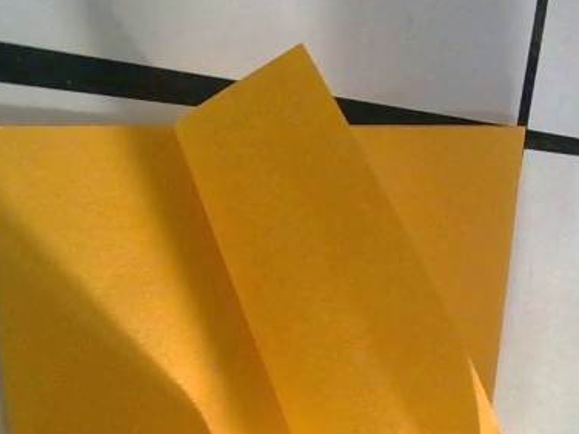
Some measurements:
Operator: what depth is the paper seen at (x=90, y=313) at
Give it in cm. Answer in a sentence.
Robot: The paper seen at (x=90, y=313) has a depth from the camera of 7.5cm.
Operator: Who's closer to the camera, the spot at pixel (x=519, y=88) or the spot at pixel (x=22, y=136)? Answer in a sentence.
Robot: Comparing the spot at pixel (x=519, y=88) and the spot at pixel (x=22, y=136), the smaller distance from the camera belongs to the spot at pixel (x=22, y=136).
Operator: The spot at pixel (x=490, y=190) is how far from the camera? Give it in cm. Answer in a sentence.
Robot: Measured from the camera, the spot at pixel (x=490, y=190) is 11.9cm away.
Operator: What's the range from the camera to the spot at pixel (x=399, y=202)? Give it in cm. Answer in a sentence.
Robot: In this image, the depth of the spot at pixel (x=399, y=202) is roughly 10.3cm.
